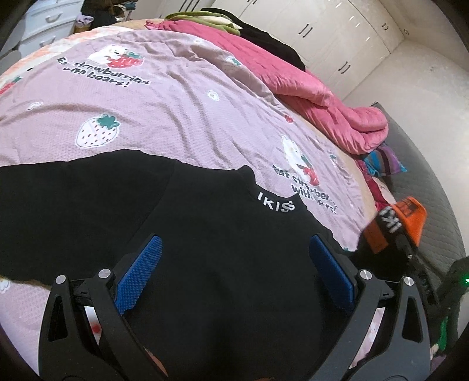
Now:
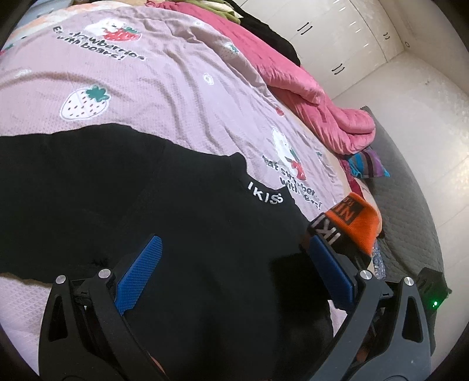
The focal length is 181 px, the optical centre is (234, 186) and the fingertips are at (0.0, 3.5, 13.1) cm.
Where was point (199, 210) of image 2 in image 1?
[208, 223]
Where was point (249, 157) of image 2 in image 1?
[258, 168]
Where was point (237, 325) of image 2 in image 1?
[247, 328]
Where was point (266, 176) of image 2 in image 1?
[277, 185]
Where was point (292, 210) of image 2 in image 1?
[305, 217]
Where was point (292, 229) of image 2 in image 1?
[306, 235]
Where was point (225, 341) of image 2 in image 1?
[234, 343]
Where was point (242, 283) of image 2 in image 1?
[253, 288]
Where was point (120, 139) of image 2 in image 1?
[131, 162]
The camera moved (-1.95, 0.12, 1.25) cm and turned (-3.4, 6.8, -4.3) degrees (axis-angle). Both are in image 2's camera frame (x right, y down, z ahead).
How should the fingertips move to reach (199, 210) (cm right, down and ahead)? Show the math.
Same point in image 1: (208, 223)
Lens distortion: small
Corrected for the turn = (208, 223) rotated by (3.4, -6.8, 4.3) degrees = (184, 210)
Shift in x = 184 - 199 = -15 px
Pixels from centre = 184 - 234 = -50 px
Depth = (focal length * move right - pixels from centre * move ahead) / shift = (181 * (-1.95) - (-50) * 1.25) / (-15) = (-352.95 - (-62.5)) / (-15) = -290.45 / (-15) = 19.4 cm
Right of the camera = (x - centre x) * depth / focal length = (199 - 234) * 19.4 / 181 = -3.8 cm
Down from the camera = (y - centre y) * depth / focal length = (210 - 186) * 19.4 / 181 = 2.6 cm
Offset = (right, down, depth) - fingertips = (-3.8, 2.6, 19.4) - (0.0, 3.5, 13.1) = (-3.8, -0.9, 6.3) cm
Between the fingers? no
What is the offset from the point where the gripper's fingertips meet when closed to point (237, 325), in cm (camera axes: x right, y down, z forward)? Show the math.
Same point in image 1: (247, 328)
Lens distortion: noticeable, but triangulation still works here
Corrected for the turn = (247, 328) rotated by (3.4, -6.8, 4.3) degrees = (216, 311)
Shift in x = 216 - 237 = -21 px
Pixels from centre = 216 - 234 = -18 px
Depth = (focal length * move right - pixels from centre * move ahead) / shift = (181 * (-1.95) - (-18) * 1.25) / (-21) = (-352.95 - (-22.5)) / (-21) = -330.45 / (-21) = 15.7 cm
Right of the camera: about 0.3 cm
Down from the camera: about 15.4 cm
Offset = (right, down, depth) - fingertips = (0.3, 15.4, 15.7) - (0.0, 3.5, 13.1) = (0.3, 11.9, 2.6) cm
Between the fingers? no
